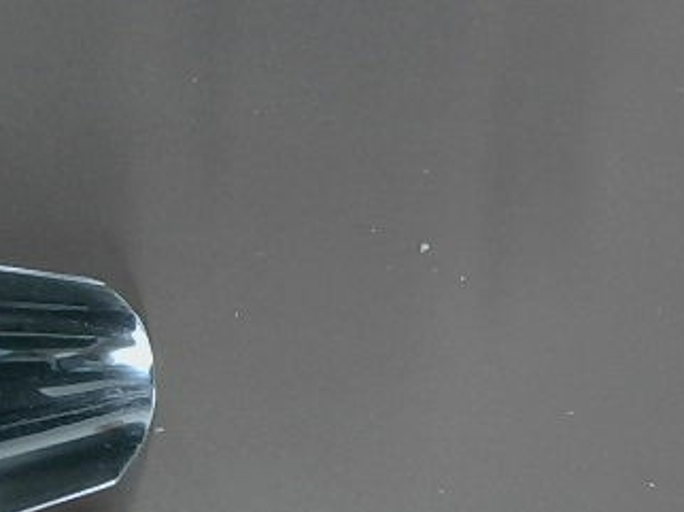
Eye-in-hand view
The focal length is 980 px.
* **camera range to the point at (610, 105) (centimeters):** 36.0
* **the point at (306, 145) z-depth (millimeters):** 351
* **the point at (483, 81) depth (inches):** 14.1
